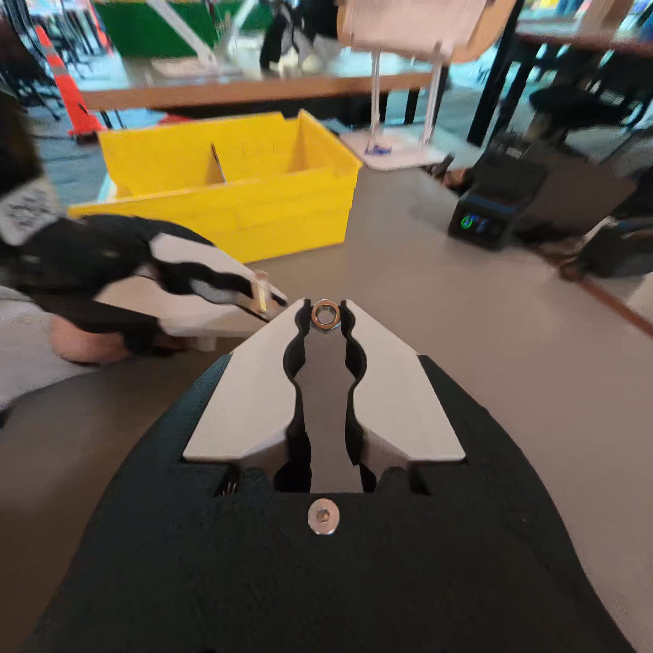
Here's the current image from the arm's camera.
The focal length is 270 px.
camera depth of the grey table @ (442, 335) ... 278 mm
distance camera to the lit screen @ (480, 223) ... 352 mm
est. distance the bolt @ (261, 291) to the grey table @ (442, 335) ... 195 mm
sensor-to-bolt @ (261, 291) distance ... 167 mm
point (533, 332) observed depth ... 280 mm
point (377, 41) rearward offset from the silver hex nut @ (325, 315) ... 332 mm
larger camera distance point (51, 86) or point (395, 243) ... point (51, 86)
